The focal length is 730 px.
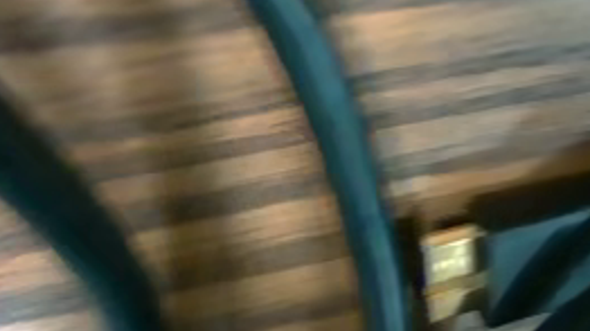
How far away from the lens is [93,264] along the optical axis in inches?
2.97

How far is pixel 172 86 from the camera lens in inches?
2.79

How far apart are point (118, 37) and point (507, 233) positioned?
4.5 cm

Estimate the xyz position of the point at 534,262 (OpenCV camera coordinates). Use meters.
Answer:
(0.029, 0.012, 0.084)

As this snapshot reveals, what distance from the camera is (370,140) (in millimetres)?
76

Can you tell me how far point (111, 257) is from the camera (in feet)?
0.248

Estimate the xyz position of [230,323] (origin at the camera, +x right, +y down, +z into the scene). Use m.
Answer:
(-0.007, 0.018, 0.084)

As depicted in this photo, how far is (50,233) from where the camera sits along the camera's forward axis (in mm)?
74

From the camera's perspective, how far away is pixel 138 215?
7.6cm

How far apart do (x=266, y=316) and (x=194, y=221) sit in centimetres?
1.5

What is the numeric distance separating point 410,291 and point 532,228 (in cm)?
1.6

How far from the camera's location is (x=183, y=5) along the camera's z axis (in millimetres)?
68

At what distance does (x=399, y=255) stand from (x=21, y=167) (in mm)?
39

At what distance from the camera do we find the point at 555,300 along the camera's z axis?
0.087 meters

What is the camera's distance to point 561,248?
0.083m

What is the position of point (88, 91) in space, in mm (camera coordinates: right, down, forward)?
(-17, -6, 70)

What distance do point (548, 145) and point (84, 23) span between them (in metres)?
0.048
